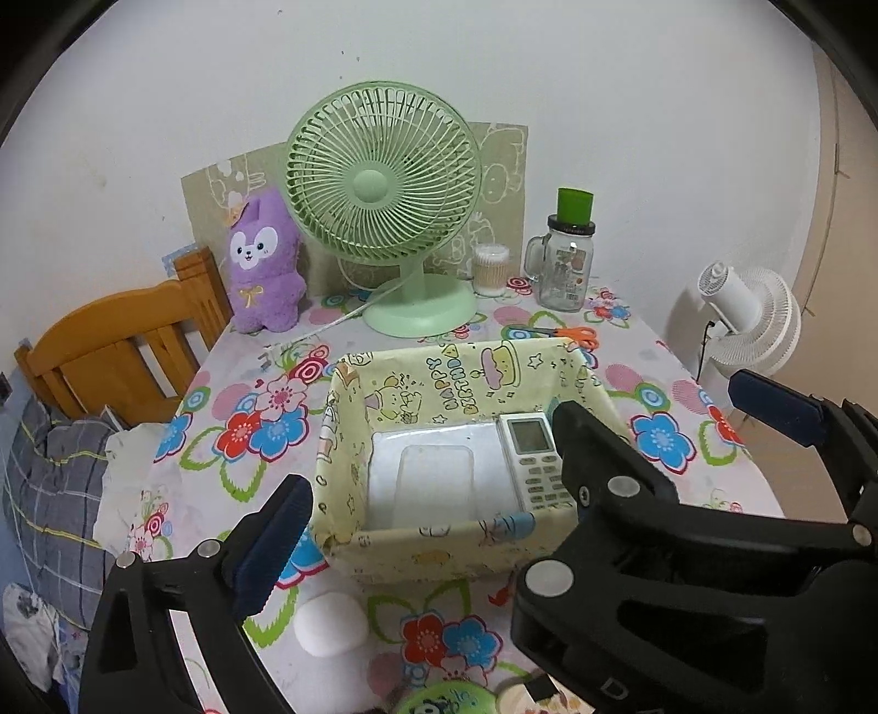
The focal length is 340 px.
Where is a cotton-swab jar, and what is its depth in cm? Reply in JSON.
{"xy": [490, 269], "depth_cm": 50.0}
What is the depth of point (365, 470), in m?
0.259
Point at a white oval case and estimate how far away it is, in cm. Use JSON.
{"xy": [331, 624], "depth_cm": 17.7}
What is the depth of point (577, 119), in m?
0.409
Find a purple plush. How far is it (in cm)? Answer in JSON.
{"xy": [266, 269], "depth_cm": 42.6}
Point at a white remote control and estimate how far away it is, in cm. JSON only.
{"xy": [530, 459], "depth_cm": 26.1}
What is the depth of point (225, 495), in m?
0.266
